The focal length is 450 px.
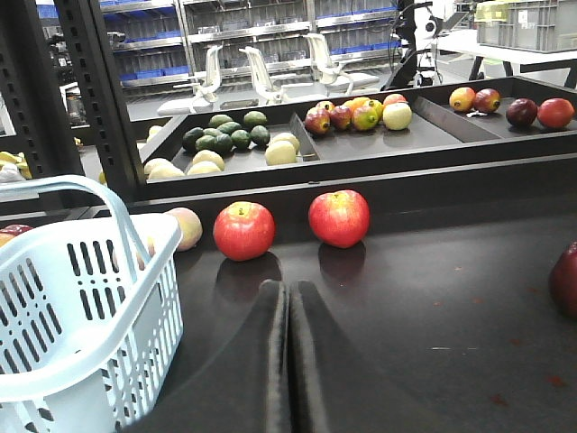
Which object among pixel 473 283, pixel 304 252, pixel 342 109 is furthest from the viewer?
pixel 342 109

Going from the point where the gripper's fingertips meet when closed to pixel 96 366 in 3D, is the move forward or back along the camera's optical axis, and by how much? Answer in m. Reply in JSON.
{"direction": "forward", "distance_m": 0.195}

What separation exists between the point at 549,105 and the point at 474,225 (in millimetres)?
591

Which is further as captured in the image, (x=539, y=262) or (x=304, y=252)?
(x=304, y=252)

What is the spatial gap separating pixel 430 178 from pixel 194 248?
438mm

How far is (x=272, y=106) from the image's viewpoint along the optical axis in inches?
61.76

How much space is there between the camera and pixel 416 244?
709 mm

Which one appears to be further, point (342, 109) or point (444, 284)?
point (342, 109)

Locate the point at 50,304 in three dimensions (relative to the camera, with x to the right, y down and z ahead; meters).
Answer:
(-0.286, 0.122, 0.551)

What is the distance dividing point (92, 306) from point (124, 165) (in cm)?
32.8

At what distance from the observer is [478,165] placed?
2.626 feet

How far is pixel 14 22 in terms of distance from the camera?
76.5 cm

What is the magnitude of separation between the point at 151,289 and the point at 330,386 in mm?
366

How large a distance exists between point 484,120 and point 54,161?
3.731 ft

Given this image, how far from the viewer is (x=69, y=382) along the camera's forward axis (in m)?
0.302

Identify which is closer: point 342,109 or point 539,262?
point 539,262

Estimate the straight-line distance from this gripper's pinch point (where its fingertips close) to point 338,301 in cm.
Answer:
48.7

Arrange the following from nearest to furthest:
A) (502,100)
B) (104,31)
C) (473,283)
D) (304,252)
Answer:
1. (473,283)
2. (304,252)
3. (104,31)
4. (502,100)

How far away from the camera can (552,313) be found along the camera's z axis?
0.521 meters

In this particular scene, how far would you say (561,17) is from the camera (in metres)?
1.890

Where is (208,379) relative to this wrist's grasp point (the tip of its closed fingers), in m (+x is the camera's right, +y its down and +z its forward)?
(-0.012, -0.002, -0.048)

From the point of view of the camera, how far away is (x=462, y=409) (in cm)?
41.4

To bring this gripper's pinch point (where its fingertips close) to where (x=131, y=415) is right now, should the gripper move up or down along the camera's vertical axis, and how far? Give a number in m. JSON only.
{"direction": "down", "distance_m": 0.154}

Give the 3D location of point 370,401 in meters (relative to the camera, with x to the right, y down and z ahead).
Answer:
(0.012, 0.029, 0.066)

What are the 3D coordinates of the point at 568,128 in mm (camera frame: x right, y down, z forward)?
(726, -195, 1152)

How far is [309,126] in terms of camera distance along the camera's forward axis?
54.00 inches

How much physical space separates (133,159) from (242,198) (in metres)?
0.233
